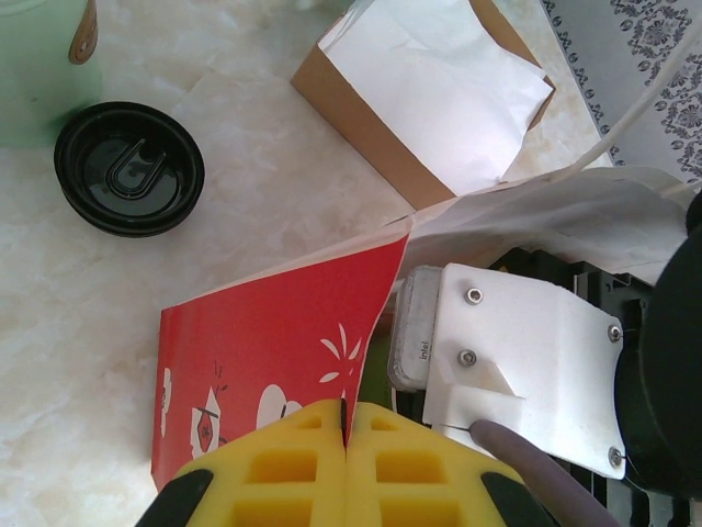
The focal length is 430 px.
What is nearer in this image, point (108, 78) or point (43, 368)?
point (43, 368)

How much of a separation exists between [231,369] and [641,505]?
0.494 feet

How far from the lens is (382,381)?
0.148 metres

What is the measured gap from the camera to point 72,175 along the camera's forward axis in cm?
26.6

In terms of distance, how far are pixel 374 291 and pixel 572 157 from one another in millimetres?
570

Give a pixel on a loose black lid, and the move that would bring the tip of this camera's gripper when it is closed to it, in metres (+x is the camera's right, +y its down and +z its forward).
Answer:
(129, 167), offset (-0.149, -0.103, 0.204)

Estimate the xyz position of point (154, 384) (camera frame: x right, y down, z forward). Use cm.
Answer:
(-13.4, 8.3, 30.3)

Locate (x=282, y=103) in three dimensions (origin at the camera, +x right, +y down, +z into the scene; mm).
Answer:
(-54, -143, 378)

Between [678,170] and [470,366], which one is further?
[678,170]

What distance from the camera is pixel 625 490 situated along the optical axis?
0.147 m

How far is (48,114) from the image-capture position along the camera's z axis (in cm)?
26.1

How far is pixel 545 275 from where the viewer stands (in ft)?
0.566

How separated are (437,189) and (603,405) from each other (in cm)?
27.2

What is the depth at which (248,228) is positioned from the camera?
349mm

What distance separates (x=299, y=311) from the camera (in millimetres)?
114

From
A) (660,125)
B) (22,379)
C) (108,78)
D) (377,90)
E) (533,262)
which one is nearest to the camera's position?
(533,262)

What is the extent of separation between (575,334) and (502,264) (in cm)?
5.4

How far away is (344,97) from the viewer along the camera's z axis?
0.358 meters
